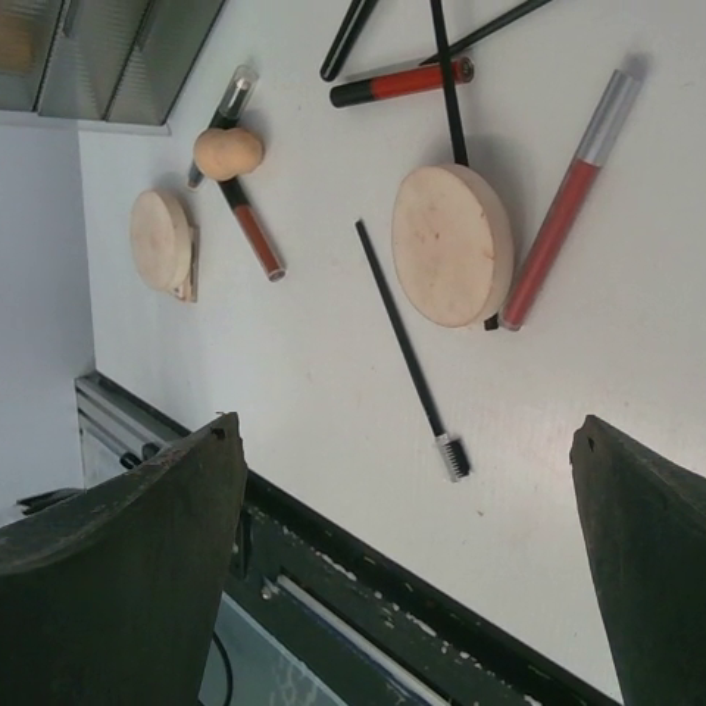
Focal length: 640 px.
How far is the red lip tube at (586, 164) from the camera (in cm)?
29.7
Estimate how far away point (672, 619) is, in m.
0.09
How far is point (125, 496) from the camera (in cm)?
9.4
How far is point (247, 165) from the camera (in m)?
0.46
